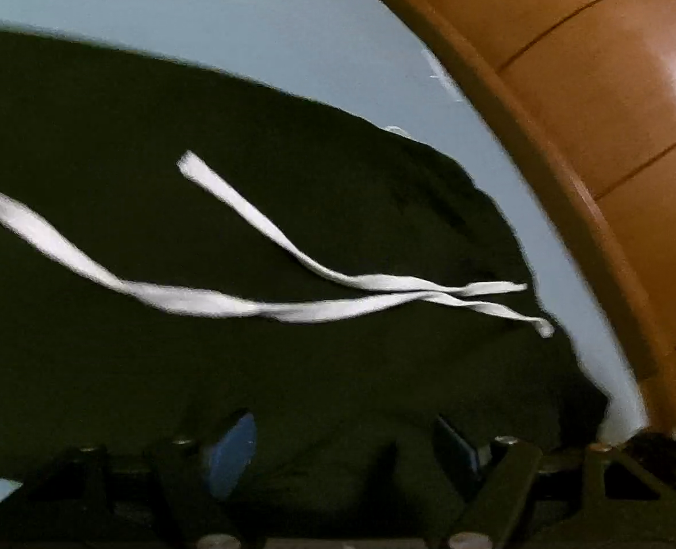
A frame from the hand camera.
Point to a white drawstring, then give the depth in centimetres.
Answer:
(257, 307), 18 cm
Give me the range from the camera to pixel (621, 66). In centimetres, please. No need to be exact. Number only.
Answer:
50
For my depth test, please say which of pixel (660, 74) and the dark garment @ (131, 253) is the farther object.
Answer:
pixel (660, 74)
